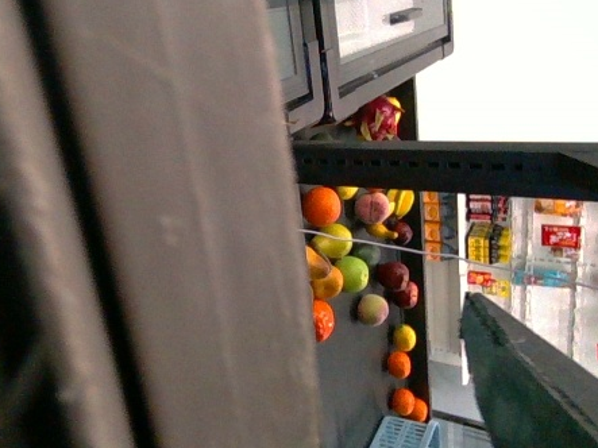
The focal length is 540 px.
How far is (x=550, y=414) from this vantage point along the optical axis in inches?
3.06

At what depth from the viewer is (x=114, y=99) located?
0.219ft

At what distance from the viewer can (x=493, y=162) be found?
650 mm

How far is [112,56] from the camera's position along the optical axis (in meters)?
0.066

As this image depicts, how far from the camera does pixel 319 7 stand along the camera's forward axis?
0.767 m

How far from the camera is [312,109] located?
2.486 ft
